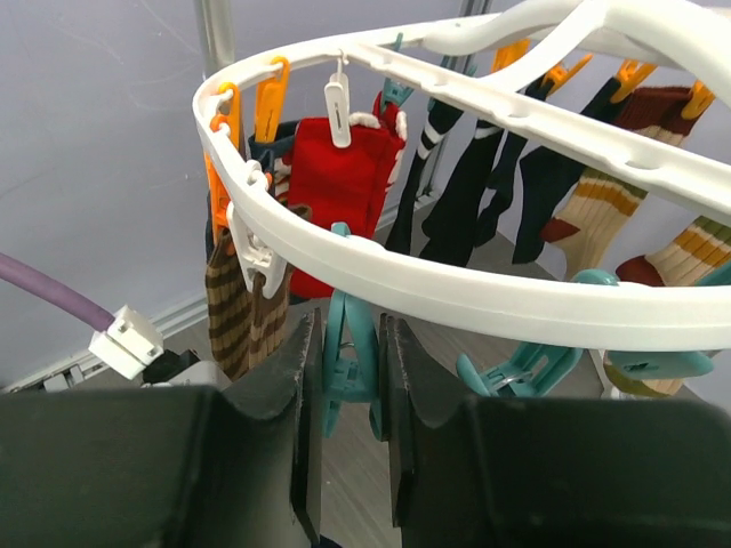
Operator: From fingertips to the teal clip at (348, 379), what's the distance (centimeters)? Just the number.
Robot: 2.1
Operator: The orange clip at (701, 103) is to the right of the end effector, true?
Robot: Yes
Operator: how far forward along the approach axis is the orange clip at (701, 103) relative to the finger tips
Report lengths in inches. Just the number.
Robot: 8.8
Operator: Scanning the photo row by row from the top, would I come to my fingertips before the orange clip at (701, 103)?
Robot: No
